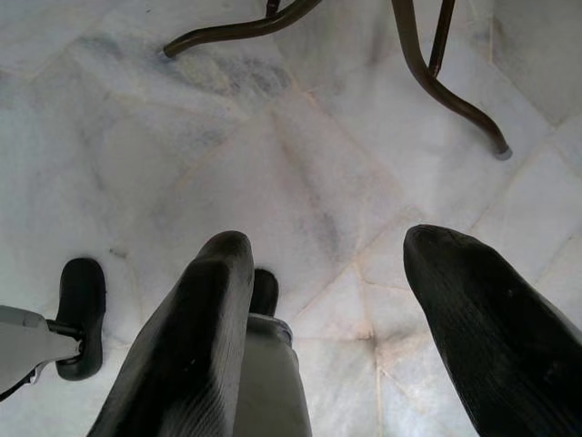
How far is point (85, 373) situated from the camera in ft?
1.89

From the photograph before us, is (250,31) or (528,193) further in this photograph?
(528,193)

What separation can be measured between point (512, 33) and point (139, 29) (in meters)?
0.69

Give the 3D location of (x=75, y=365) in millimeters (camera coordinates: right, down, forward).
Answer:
(-333, 231, 561)

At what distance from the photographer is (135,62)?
0.65 meters

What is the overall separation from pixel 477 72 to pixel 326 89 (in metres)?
0.29

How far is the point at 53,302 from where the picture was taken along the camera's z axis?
0.61 meters

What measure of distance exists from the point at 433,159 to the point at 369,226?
0.17 metres

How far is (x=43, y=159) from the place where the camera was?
2.066 feet

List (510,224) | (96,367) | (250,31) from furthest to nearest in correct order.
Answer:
(510,224), (96,367), (250,31)

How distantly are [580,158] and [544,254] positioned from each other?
0.19 meters

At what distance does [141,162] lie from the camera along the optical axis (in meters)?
0.64

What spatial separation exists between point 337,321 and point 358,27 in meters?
0.53

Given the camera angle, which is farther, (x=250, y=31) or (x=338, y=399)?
(x=338, y=399)

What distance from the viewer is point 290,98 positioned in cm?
65.4

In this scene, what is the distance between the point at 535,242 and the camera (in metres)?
0.66

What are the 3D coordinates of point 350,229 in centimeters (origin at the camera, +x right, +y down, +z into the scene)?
(10.3, 2.6, 64.3)

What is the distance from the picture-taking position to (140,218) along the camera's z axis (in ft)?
2.06

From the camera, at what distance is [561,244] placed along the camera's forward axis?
662 mm

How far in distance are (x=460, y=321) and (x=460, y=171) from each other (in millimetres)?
656

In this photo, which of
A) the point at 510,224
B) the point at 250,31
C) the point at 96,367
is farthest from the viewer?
the point at 510,224

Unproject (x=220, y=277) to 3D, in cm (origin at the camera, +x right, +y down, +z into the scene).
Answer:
(-1.4, 1.2, 7.2)

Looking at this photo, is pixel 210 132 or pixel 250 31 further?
pixel 210 132
